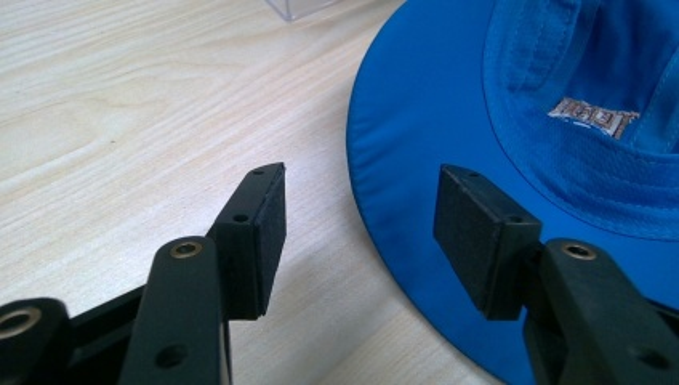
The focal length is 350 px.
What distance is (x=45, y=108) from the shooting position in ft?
0.48

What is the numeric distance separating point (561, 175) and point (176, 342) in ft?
0.44

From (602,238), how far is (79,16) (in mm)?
252

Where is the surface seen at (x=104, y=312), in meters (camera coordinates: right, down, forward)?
(-0.044, 0.022, 0.065)

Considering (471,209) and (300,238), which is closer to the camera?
(471,209)

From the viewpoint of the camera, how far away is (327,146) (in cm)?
14.5

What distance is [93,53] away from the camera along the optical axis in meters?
0.17

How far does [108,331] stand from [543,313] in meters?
0.08

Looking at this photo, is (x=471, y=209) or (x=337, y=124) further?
(x=337, y=124)

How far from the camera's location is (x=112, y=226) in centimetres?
12.3

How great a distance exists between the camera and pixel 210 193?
0.13 m

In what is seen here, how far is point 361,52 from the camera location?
0.17 m

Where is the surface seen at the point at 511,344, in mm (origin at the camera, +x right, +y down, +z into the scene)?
(51, 44, 102)

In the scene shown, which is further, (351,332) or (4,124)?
(4,124)

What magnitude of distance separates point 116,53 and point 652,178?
0.23 metres

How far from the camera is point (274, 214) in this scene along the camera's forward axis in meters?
0.09

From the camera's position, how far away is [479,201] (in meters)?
0.08
